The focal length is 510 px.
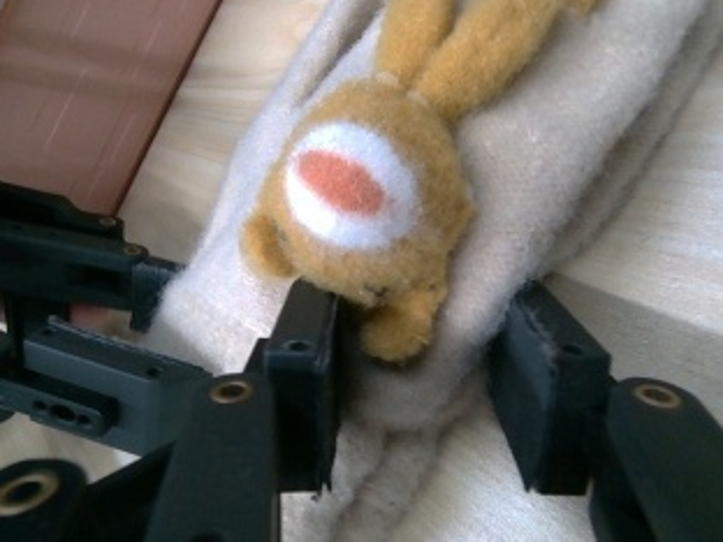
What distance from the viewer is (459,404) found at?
0.301 feet

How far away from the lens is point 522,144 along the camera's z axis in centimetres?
8.4

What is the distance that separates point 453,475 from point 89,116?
8.36 inches

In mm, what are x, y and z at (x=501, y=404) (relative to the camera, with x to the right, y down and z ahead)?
(23, 22, 84)

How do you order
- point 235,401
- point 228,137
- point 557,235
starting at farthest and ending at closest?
point 228,137
point 557,235
point 235,401

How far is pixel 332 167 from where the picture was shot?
0.08 m

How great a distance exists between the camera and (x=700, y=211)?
9.3 centimetres

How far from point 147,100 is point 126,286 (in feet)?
0.38

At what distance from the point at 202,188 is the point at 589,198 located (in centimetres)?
15.9

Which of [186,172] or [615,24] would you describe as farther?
[186,172]

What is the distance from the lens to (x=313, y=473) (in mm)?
74

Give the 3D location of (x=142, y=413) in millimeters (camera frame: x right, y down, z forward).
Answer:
(-41, 27, 93)

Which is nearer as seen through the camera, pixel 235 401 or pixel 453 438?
pixel 235 401

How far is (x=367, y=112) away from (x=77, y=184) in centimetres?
19.4

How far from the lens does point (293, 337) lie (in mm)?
74

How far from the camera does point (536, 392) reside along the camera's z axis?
0.232 feet

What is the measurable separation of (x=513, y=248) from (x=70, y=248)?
12.8 centimetres

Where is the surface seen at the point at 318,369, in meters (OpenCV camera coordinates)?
(-0.006, 0.014, 0.069)

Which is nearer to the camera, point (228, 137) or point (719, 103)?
point (719, 103)

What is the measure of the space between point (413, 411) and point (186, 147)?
182mm

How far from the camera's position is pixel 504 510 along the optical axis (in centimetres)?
9.8

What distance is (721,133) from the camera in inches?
3.74

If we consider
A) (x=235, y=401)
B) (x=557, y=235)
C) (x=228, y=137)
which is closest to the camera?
(x=235, y=401)
